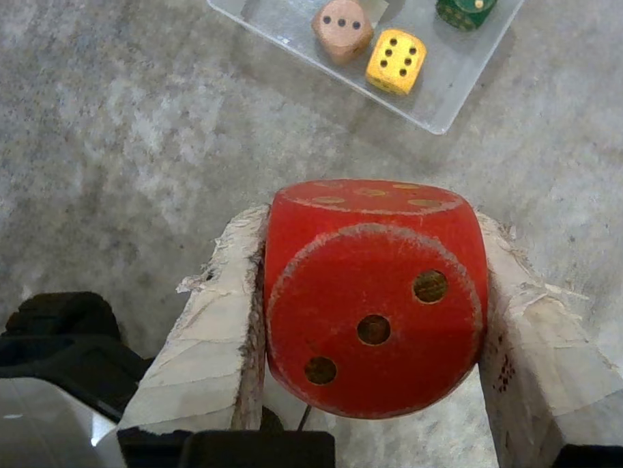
(1) Tell me how far it is between the pinkish-tan die near (x=341, y=22) and the yellow die near (x=398, y=52). Give it in m.
Solution: ~0.065 m
(2) Checking: how far is the pinkish-tan die near (x=341, y=22) from my camera right now? Give it in m.
Solution: ~0.437 m
(3) How far does the camera sit from the yellow die near (x=398, y=52)? Give it in m.
Solution: ~0.438 m
(4) The yellow die near (x=398, y=52): how wide? Give it in m.
Solution: ~0.051 m
